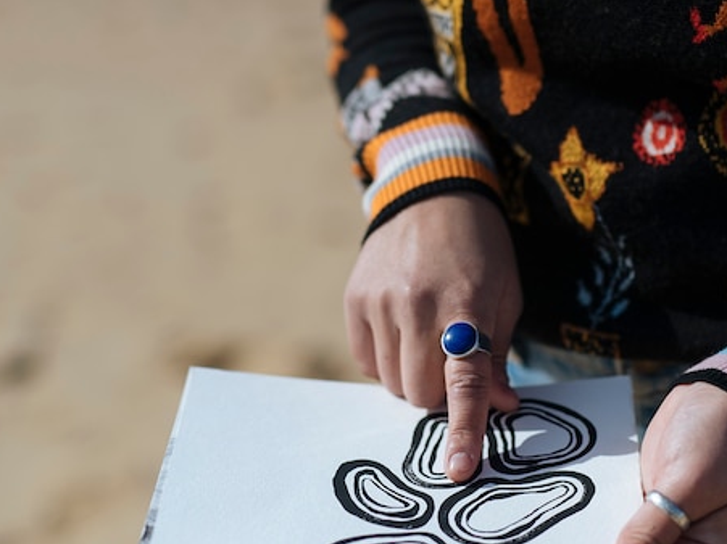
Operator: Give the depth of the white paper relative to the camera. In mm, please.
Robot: 1044
